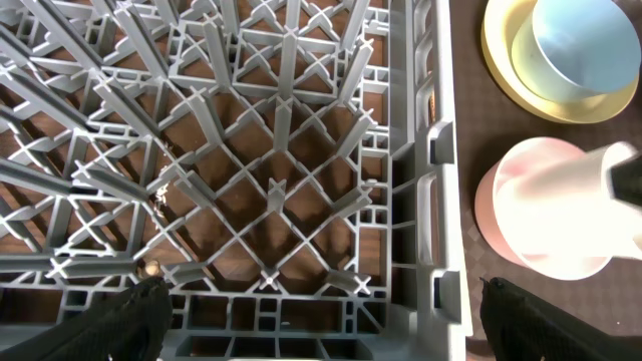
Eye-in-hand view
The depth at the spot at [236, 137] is 28.4 cm.
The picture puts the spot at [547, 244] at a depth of 25.1 cm.
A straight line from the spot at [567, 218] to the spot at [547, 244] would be 2.8 cm long.
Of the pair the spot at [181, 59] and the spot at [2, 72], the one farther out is the spot at [181, 59].
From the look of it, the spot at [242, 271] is 26.0 cm from the camera.
